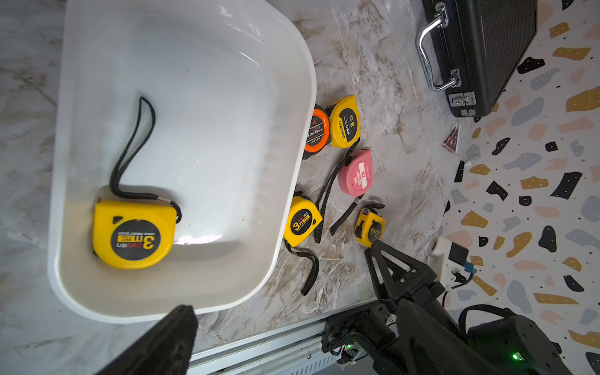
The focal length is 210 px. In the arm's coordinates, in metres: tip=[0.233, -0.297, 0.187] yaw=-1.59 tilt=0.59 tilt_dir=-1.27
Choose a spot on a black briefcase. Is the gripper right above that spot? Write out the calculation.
Black briefcase: at (482, 32)
Spot straight below the gripper: (212, 204)
Gap right in the picture: about 0.381 m
Gap up in the picture: about 0.198 m
Picture right, in the arm's axes = (cos(yaw), sin(yaw)) = (cos(-1.59), sin(-1.59)) = (-0.019, -1.000)
Picture up, in the arm's axes = (-sin(yaw), cos(yaw)) = (1.000, -0.019)
Move = gap right * picture right + gap up * picture up = 0.381 * (-0.019, -1.000) + 0.198 * (1.000, -0.019) = (0.191, -0.385) m
Target = tip + move = (0.233, -0.297) + (0.191, -0.385) = (0.424, -0.682) m
Distance to move = sqrt(0.191^2 + (-0.385)^2) = 0.430 m
Lined up (within 0.02 m)? 0.430 >= 0.02, so no
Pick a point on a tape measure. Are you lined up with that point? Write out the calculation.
Tape measure: at (342, 111)
Spot straight below the gripper: (212, 204)
Gap right in the picture: about 0.160 m
Gap up in the picture: about 0.093 m
Picture right, in the arm's axes = (cos(yaw), sin(yaw)) = (cos(-1.59), sin(-1.59)) = (-0.019, -1.000)
Picture up, in the arm's axes = (-sin(yaw), cos(yaw)) = (1.000, -0.019)
Move = gap right * picture right + gap up * picture up = 0.160 * (-0.019, -1.000) + 0.093 * (1.000, -0.019) = (0.090, -0.162) m
Target = tip + move = (0.233, -0.297) + (0.090, -0.162) = (0.323, -0.459) m
Distance to move = sqrt(0.090^2 + (-0.162)^2) = 0.185 m
Lined up (within 0.02 m)? 0.185 >= 0.02, so no
